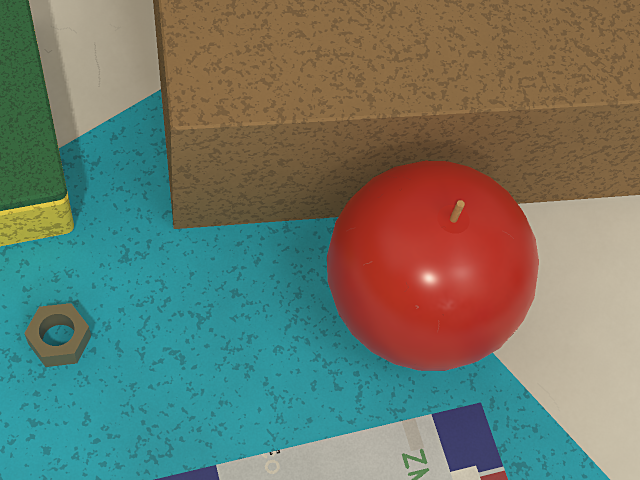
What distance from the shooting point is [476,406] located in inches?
14.83

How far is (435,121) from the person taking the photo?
0.353 m

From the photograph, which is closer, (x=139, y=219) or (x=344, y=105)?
(x=344, y=105)

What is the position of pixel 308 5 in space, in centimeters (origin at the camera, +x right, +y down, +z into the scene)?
(-0.4, -8.3, 36.5)

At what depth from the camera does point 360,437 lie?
1.202ft

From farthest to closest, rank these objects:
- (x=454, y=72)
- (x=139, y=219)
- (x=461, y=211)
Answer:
(x=139, y=219)
(x=454, y=72)
(x=461, y=211)

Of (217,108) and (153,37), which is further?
(153,37)

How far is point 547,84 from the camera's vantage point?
360 millimetres

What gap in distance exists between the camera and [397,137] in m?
0.359

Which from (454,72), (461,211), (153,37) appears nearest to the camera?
(461,211)

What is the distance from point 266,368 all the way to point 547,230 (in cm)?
12.9

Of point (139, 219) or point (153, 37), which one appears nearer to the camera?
point (139, 219)

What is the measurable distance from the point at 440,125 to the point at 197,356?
0.395ft

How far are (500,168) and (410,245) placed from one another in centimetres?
7.7

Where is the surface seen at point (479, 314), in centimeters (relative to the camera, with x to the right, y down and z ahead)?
(5.1, 2.4, 33.2)

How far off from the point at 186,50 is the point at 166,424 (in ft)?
0.426

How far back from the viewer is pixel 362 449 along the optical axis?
1.195 feet

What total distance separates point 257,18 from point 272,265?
0.094 metres

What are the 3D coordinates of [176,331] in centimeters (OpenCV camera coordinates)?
(-5.3, 3.4, 37.7)

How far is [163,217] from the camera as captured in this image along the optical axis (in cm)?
39.8

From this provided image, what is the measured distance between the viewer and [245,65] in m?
0.349

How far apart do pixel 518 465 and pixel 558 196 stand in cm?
11.3

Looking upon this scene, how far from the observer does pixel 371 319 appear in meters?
0.340
